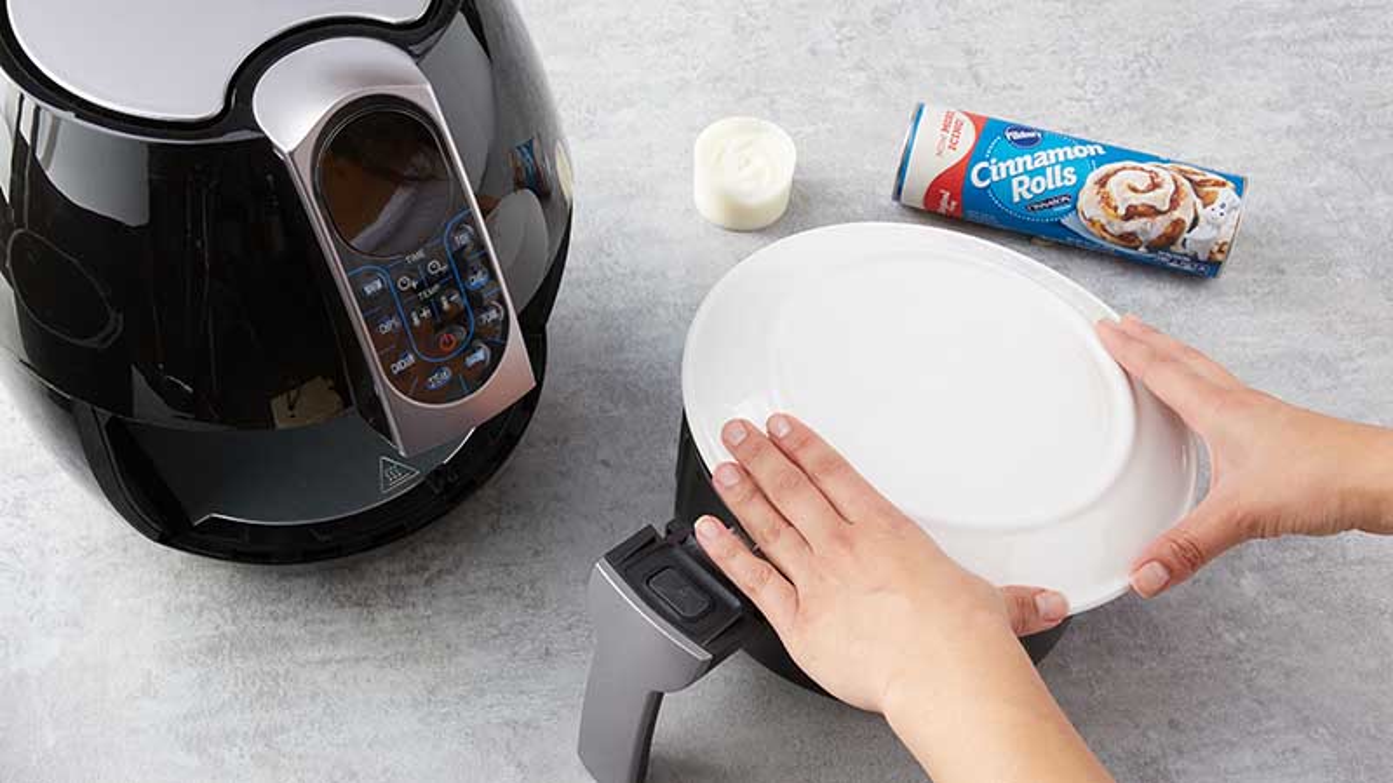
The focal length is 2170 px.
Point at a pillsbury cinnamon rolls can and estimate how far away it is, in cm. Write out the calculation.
Pixel: (1069, 190)
Opposite edges: (902, 152), (1237, 228)
Apparent size = √((1237 − 902)² + (228 − 152)²) = 344 px
Real size ≈ 17.6 cm
Distance from the camera = focal length × real size / apparent size = 2170 × 17.6 / 344 = 111.0 cm
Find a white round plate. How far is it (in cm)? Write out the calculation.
Pixel: (951, 397)
Opposite edges: (718, 282), (1181, 515)
Apparent size = √((1181 − 718)² + (515 − 282)²) = 518 px
Real size ≈ 22.1 cm
Distance from the camera = focal length × real size / apparent size = 2170 × 22.1 / 518 = 92.6 cm
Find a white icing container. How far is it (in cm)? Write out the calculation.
Pixel: (744, 173)
Opposite edges: (735, 230), (751, 117)
Apparent size = √((751 − 735)² + (230 − 117)²) = 114 px
Real size ≈ 6.0 cm
Distance from the camera = focal length × real size / apparent size = 2170 × 6.0 / 114 = 114.2 cm
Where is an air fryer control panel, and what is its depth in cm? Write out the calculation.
Pixel: (411, 254)
Opposite edges: (363, 112), (460, 397)
Apparent size = √((460 − 363)² + (397 − 112)²) = 301 px
Real size ≈ 11.3 cm
Distance from the camera = focal length × real size / apparent size = 2170 × 11.3 / 301 = 81.5 cm
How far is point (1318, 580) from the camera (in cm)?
103.4
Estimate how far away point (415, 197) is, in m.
0.814
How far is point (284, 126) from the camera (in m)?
0.783
